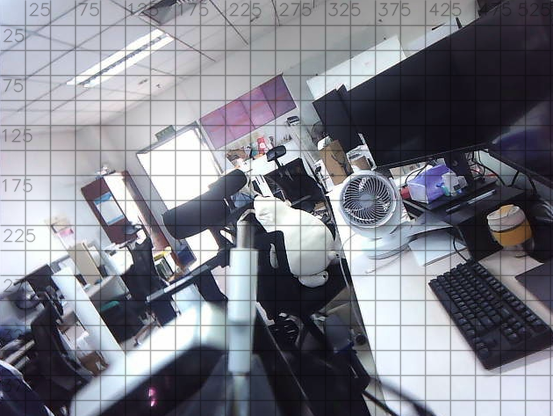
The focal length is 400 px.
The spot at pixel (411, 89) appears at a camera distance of 1.2 m.
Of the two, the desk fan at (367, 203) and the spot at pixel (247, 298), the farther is the desk fan at (367, 203).
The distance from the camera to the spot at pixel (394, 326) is 1.0 m.
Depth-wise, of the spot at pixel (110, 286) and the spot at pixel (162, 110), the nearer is the spot at pixel (110, 286).
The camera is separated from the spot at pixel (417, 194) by 1.4 m.
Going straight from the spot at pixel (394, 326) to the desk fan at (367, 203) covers 0.5 m.
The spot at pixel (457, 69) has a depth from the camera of 1.1 m.
